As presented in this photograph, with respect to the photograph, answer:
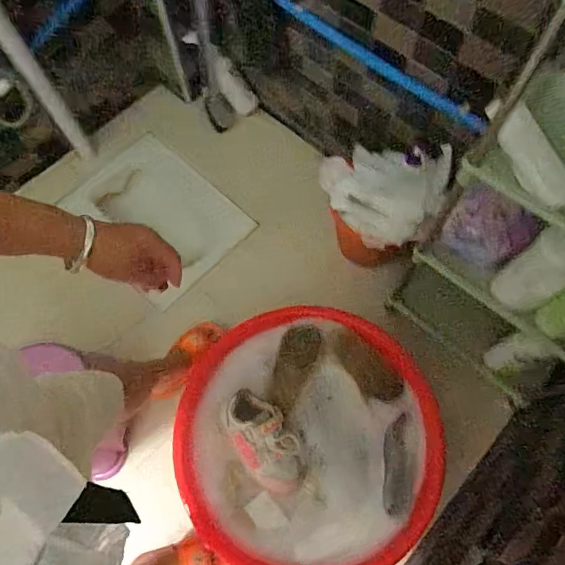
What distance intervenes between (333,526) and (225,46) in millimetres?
1291

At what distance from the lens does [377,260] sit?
1292mm

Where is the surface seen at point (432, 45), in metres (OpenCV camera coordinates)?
(0.301, -0.474, 0.881)

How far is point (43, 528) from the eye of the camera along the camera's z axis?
21.2 centimetres

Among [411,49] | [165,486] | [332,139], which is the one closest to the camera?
[411,49]

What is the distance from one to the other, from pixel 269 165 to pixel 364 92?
374 mm

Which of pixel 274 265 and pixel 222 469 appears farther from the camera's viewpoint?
pixel 274 265

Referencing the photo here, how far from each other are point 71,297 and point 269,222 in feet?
2.130

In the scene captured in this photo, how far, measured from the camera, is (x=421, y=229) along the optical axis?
1.010m

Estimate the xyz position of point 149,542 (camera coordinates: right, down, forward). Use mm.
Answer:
(-324, 635, 1076)

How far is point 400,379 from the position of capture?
0.992 metres

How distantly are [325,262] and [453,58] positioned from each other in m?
0.643

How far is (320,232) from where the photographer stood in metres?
1.352

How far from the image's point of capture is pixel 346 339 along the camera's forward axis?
1.029 meters

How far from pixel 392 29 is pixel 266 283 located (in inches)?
29.71

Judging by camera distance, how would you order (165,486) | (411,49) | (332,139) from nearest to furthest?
(411,49), (165,486), (332,139)

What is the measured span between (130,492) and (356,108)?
1.177 meters

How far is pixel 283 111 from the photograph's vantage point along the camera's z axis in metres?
1.355

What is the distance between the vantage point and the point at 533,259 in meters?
0.787

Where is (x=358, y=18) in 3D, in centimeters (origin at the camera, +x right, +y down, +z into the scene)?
(16.6, -57.8, 96.3)

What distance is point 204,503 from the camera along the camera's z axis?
0.940 meters

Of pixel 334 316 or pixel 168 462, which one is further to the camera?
pixel 168 462

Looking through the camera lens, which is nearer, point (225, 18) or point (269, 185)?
point (225, 18)
